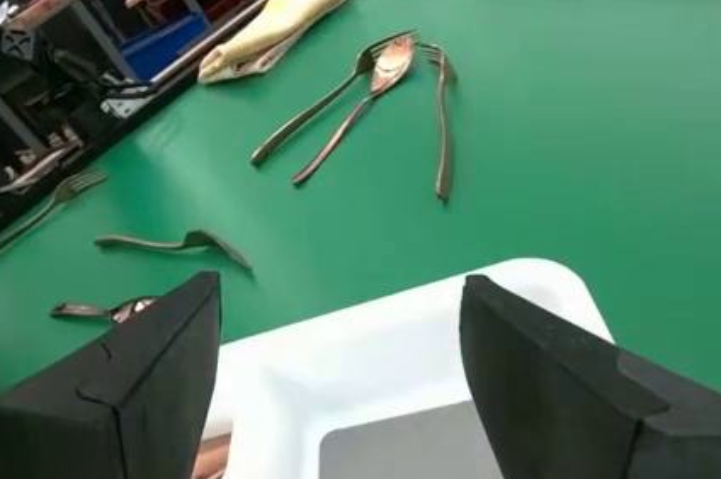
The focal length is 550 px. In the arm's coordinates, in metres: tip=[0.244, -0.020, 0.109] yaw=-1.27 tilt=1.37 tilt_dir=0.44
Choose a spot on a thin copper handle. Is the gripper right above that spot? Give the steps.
Thin copper handle: at (310, 169)
Spot straight below the gripper: below the picture
Offset right in the picture: about -0.070 m
Offset up in the picture: about 0.265 m
Picture right, in the arm's axes = (cos(yaw), sin(yaw)) = (cos(-1.27), sin(-1.27)) = (0.296, -0.955)
Picture up, in the arm's axes = (-sin(yaw), cos(yaw)) = (0.955, 0.296)
Move = offset right * picture right + offset up * picture up = -0.070 * (0.296, -0.955) + 0.265 * (0.955, 0.296) = (0.232, 0.145) m
Goal = tip + move = (0.244, -0.020) + (0.232, 0.145) = (0.476, 0.125) m
Distance to move = sqrt(0.232^2 + 0.145^2) = 0.274 m
Lined up (within 0.02 m)? 0.274 >= 0.02, so no
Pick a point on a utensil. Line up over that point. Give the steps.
Utensil: at (397, 56)
Spot straight below the gripper: below the picture
Offset right in the picture: about 0.019 m
Offset up in the picture: about 0.351 m
Picture right, in the arm's axes = (cos(yaw), sin(yaw)) = (cos(-1.27), sin(-1.27)) = (0.296, -0.955)
Picture up, in the arm's axes = (-sin(yaw), cos(yaw)) = (0.955, 0.296)
Move = offset right * picture right + offset up * picture up = 0.019 * (0.296, -0.955) + 0.351 * (0.955, 0.296) = (0.341, 0.086) m
Goal = tip + move = (0.244, -0.020) + (0.341, 0.086) = (0.585, 0.066) m
Distance to move = sqrt(0.341^2 + 0.086^2) = 0.352 m
Lined up before moving (within 0.02 m)? 0.352 >= 0.02, so no
